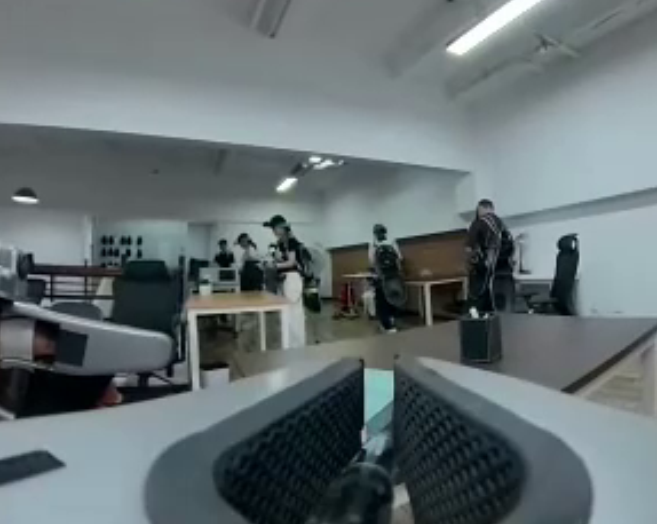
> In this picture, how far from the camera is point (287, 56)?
That's 324.1 cm.
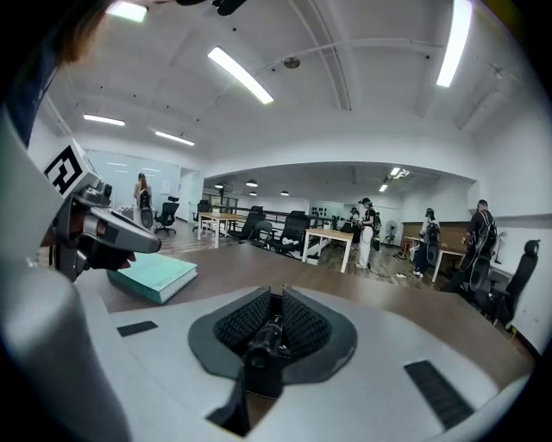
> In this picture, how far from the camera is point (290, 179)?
That's 498.8 cm.
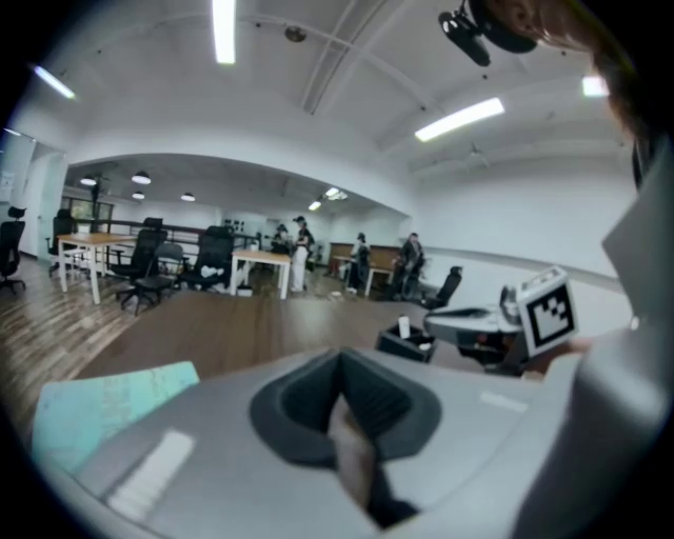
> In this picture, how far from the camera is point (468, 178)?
That's 235.6 cm.
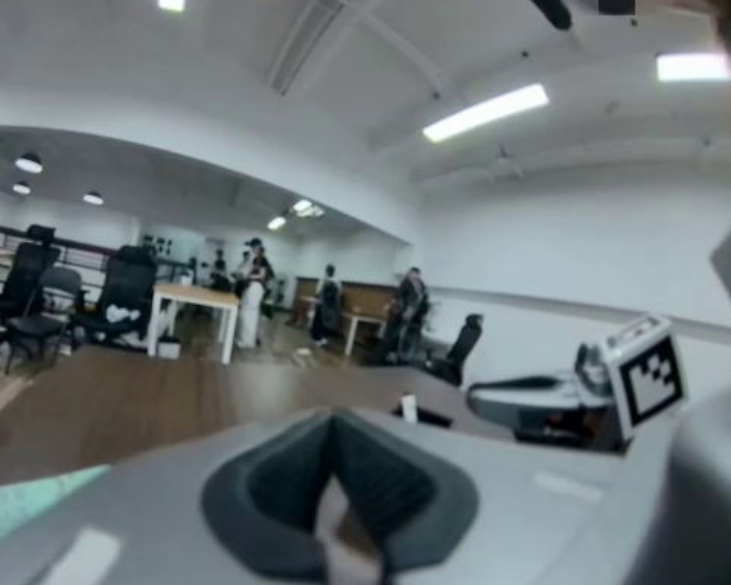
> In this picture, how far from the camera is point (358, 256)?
That's 543.1 cm.
